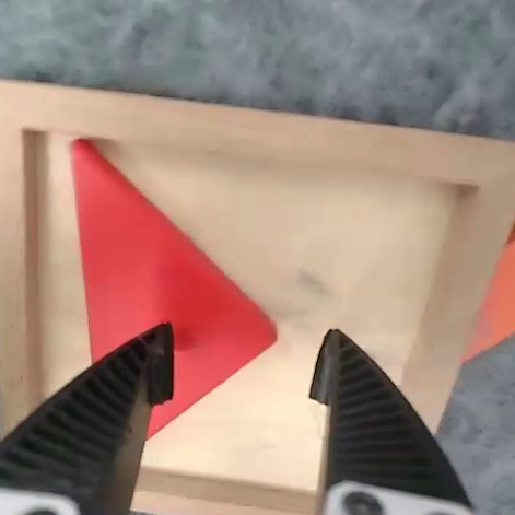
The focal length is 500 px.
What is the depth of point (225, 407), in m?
0.148
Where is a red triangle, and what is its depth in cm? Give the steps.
Location: (150, 278)
Edges: (76, 199), (216, 385)
Size in pixels = sqrt((216 - 76)**2 + (385 - 199)**2) = 233 px
Actual size ~ 6.4 cm
Distance from the camera = focal length * actual size / size in pixels = 500 * 6.4 / 233 = 13.7 cm
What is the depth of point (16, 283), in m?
0.129
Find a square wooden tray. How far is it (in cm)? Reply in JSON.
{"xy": [366, 230], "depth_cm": 12.3}
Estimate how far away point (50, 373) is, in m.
0.148
